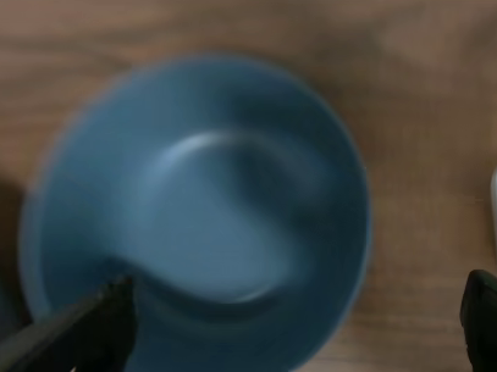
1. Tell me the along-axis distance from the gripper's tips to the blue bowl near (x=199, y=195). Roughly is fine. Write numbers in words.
one hundred forty-nine millimetres
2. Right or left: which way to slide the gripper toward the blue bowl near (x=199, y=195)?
left
